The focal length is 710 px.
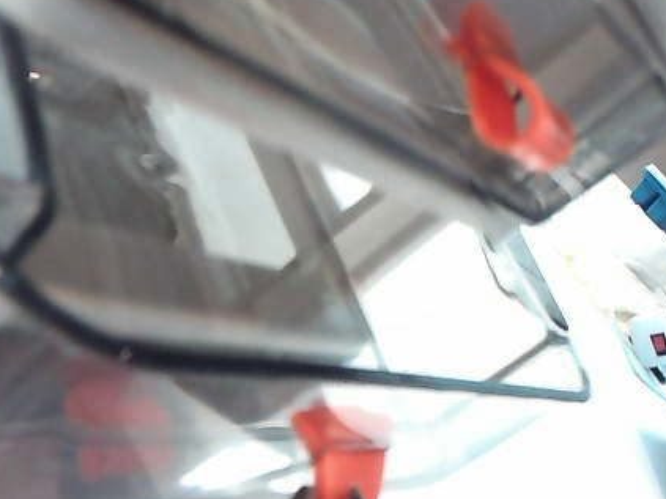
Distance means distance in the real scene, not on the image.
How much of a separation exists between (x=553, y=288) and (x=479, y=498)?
318mm

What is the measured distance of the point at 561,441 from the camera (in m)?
0.381

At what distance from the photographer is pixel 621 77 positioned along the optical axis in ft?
0.441

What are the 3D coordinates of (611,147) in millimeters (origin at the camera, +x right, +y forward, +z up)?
(60, 149, 22)

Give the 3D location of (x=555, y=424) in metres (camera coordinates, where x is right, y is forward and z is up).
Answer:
(0.123, 0.391, -0.097)

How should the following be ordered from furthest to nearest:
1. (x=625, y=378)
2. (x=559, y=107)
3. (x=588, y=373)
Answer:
(x=625, y=378) → (x=588, y=373) → (x=559, y=107)

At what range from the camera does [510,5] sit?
0.118 m

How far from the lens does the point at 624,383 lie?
53.6 cm

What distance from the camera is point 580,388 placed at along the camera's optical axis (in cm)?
45.9

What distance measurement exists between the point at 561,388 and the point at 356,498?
36.7 cm

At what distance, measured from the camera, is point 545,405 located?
0.396 meters

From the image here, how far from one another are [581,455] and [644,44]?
1.018ft

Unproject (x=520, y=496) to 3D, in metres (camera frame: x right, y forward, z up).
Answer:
(0.082, 0.309, -0.108)

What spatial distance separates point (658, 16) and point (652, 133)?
0.031m

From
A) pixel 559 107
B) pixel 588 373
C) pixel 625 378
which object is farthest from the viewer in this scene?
pixel 625 378

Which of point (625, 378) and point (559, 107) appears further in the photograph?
point (625, 378)

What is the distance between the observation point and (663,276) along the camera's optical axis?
0.675 m

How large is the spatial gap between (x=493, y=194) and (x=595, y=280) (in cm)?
51.8

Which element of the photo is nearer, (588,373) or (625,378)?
(588,373)

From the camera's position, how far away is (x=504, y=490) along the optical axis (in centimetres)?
30.2

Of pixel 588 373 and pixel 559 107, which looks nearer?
pixel 559 107

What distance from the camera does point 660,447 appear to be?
1.631 feet

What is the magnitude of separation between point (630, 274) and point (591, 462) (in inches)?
11.96
